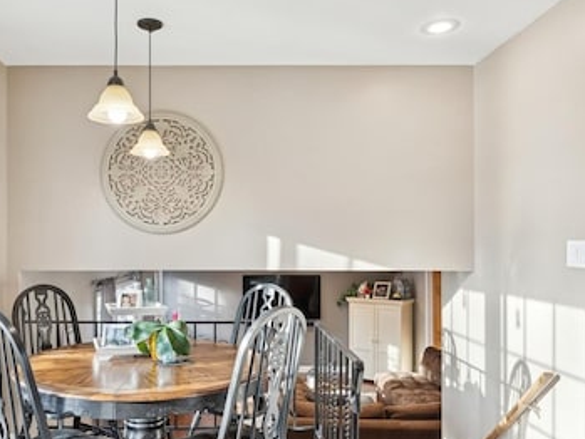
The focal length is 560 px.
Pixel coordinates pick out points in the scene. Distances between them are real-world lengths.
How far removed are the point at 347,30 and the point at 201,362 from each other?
1.87 m

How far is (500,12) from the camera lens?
2.92m

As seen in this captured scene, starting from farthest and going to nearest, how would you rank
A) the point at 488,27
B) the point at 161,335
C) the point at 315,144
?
the point at 315,144, the point at 488,27, the point at 161,335

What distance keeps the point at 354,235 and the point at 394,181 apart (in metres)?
0.43

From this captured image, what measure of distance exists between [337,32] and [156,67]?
3.89ft

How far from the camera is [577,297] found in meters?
2.65

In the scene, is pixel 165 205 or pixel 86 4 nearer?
pixel 86 4

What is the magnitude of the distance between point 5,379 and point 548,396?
244cm

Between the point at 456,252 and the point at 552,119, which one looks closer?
the point at 552,119

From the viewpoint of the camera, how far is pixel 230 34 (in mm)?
3026

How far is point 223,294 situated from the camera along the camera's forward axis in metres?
8.21

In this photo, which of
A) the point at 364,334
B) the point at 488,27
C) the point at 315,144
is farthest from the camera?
the point at 364,334

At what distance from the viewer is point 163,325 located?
2.64 m

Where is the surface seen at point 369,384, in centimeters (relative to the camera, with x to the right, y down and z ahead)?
(111, 243, 835)

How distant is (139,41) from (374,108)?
1.52m

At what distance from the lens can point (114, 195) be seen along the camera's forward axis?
11.4 ft

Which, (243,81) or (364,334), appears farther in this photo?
(364,334)

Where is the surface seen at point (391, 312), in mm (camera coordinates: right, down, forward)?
(1375, 1331, 8170)

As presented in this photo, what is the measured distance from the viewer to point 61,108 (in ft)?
11.4

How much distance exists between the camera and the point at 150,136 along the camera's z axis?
279 cm

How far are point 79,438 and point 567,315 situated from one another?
2.23m

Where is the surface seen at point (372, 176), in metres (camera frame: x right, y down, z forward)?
(0.50, -0.27, 3.69)

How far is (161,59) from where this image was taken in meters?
3.38
